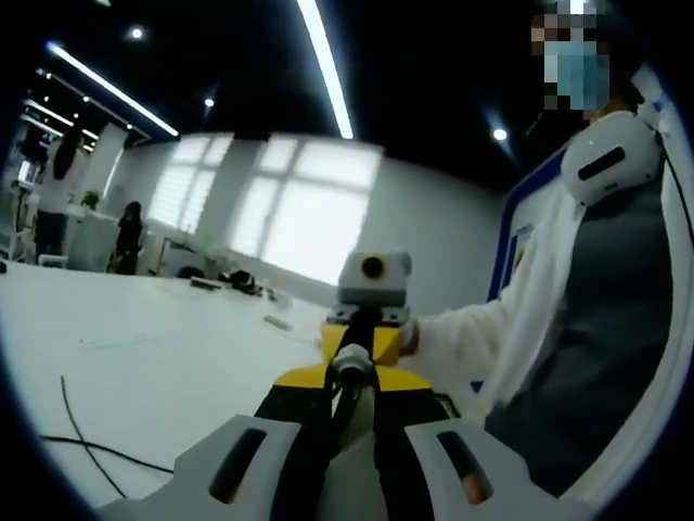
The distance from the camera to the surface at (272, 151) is 2.70 meters.
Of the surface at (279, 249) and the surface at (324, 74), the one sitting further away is the surface at (279, 249).
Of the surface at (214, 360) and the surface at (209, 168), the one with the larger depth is the surface at (209, 168).
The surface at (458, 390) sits 2.18 meters from the camera.
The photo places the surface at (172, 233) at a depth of 2.76 meters.
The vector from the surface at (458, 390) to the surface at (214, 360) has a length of 2.62 meters.
